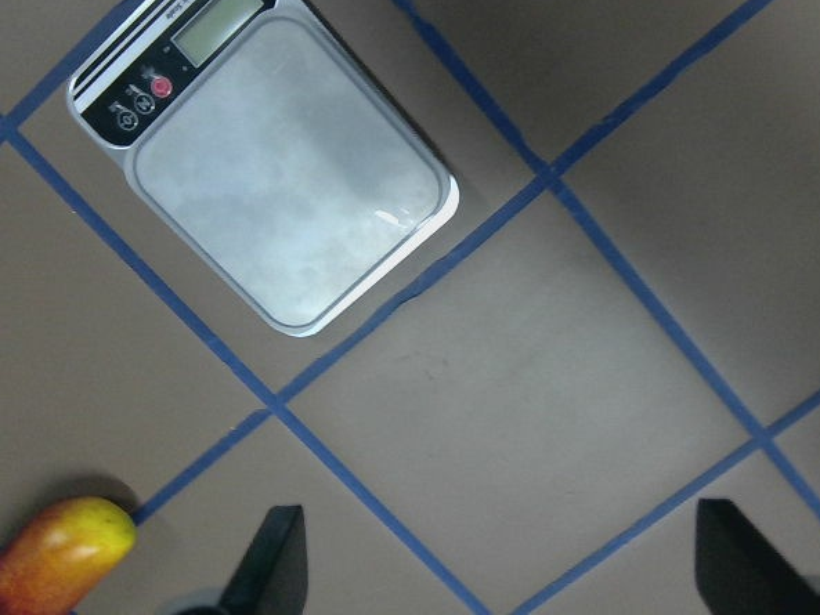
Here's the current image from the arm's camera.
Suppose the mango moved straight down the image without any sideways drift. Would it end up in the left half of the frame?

Yes.

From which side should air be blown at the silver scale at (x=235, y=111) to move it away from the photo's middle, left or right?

Right.

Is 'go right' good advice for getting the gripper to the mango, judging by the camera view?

No.

